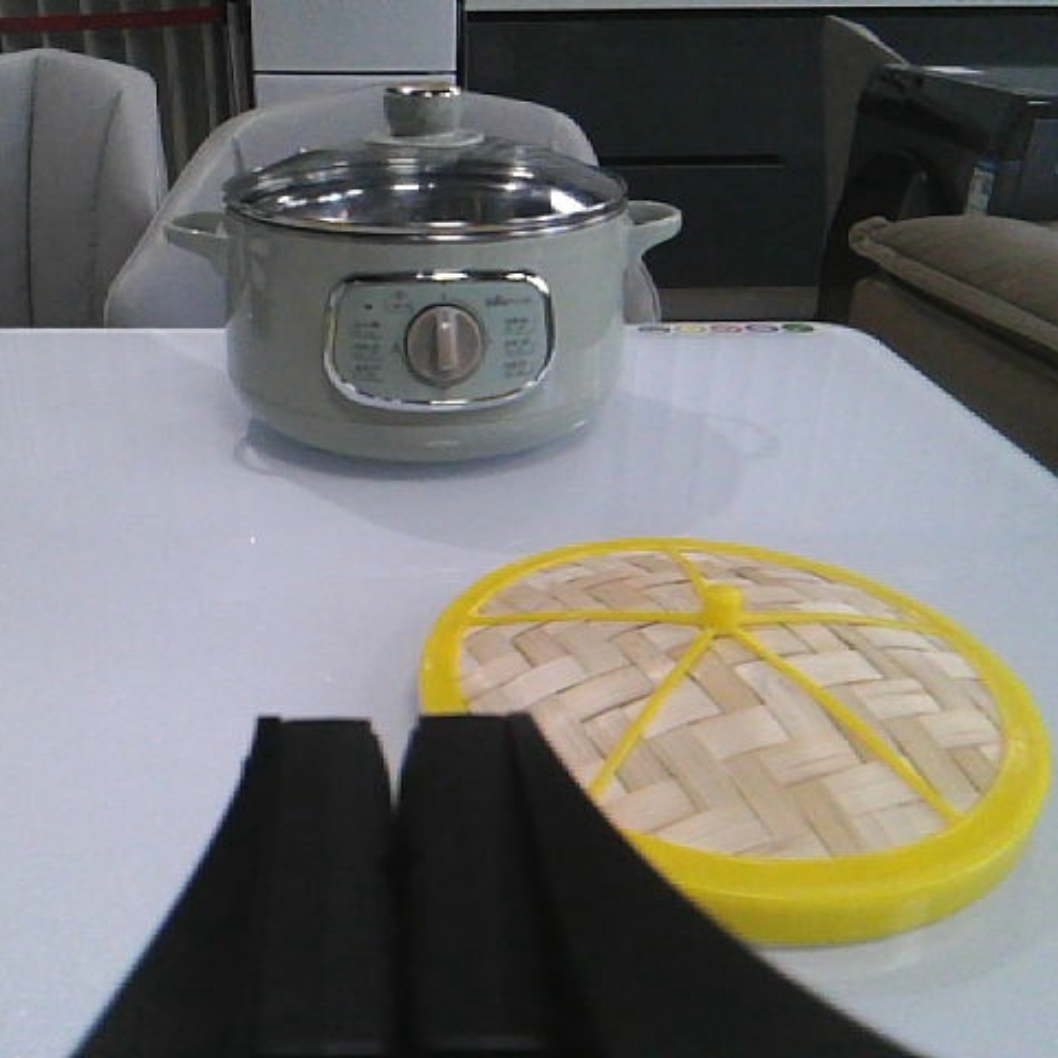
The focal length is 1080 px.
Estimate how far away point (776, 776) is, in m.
0.344
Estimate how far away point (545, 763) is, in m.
0.105
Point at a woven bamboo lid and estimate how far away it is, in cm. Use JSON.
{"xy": [743, 715], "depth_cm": 36.2}
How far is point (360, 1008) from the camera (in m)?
0.078
